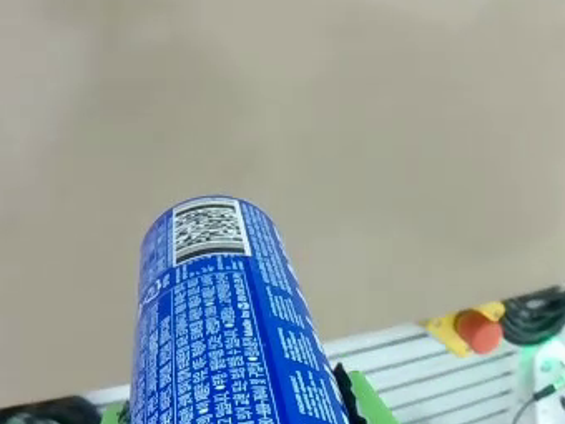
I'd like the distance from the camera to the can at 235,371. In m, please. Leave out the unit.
0.130
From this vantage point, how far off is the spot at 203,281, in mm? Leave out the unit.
165
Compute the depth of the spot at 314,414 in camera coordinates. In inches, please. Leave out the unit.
4.8
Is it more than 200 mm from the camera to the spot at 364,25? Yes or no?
yes
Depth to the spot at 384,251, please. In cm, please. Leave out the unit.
47.0
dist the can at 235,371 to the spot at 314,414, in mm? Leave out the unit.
21
